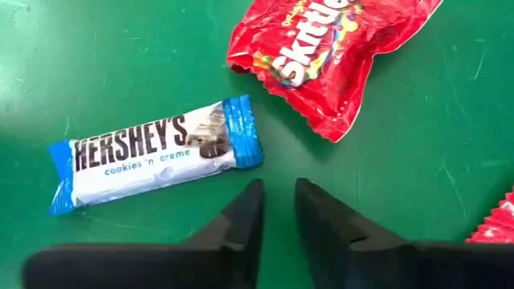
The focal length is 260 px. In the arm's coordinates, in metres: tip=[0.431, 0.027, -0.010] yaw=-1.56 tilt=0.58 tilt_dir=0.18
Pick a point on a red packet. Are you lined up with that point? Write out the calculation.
Red packet: pixel (306, 42)
Where the gripper would land: (282, 192)
Offset right in the image ≈ 0.012 m
Offset up in the image ≈ 0.058 m
Image right, in the arm's axes = (cos(yaw), sin(yaw)) = (cos(-1.56), sin(-1.56)) = (0.011, -1.000)
Image up, in the arm's axes = (-sin(yaw), cos(yaw)) = (1.000, 0.011)
Move = offset right × image right + offset up × image up = 0.012 × (0.011, -1.000) + 0.058 × (1.000, 0.011) = (0.058, -0.011) m
New position = tip + move = (0.431, 0.027) + (0.058, -0.011) = (0.489, 0.016) m
Length of the move = √(0.058² + (-0.011)²) = 0.059 m
Lined up (within 0.02 m)? 0.059 ≥ 0.02, so no
